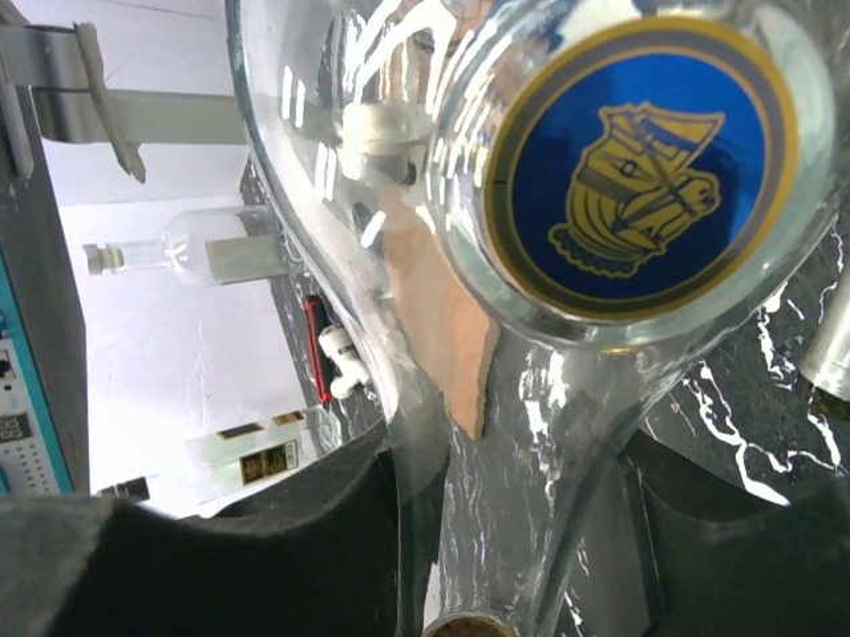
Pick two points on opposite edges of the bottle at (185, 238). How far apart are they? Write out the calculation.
Real size ≈ 8.3 cm
Opposite edges: (183, 213), (191, 284)
Size in pixels = √((191 − 183)² + (284 − 213)²) = 71 px
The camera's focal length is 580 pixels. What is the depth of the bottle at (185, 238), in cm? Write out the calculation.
Distance from the camera = focal length × real size ÷ size in pixels = 580 × 8.3 ÷ 71 = 67.8 cm
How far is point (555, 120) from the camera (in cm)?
6.2
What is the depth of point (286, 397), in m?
0.943
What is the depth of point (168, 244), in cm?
65.5
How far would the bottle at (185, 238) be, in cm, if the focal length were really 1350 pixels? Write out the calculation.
Distance from the camera = focal length × real size ÷ size in pixels = 1350 × 8.3 ÷ 71 = 157.8 cm
